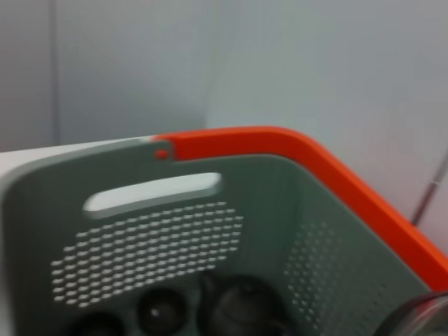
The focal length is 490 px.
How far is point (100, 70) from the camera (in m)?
0.659
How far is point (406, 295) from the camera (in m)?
0.356
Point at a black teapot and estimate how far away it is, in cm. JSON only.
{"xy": [239, 305], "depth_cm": 43.1}
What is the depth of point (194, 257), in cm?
46.2
